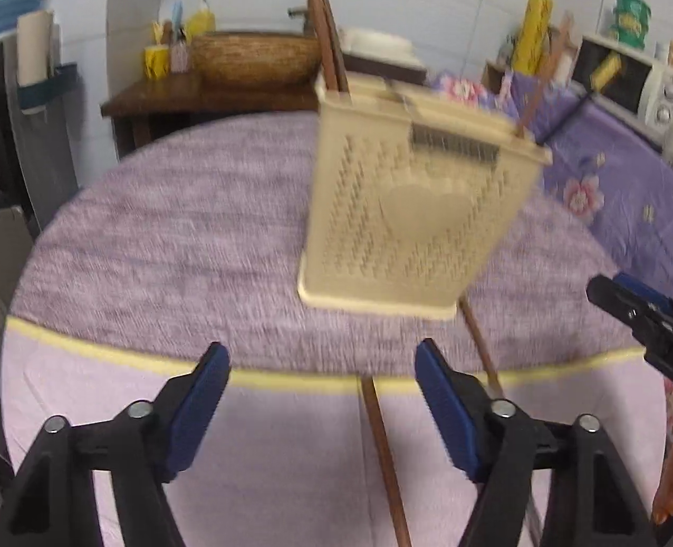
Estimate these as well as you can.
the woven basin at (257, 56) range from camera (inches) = 24
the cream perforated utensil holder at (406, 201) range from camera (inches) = 7
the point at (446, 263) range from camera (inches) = 9
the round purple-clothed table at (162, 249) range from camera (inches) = 10
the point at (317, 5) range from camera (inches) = 6
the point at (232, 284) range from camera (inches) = 10
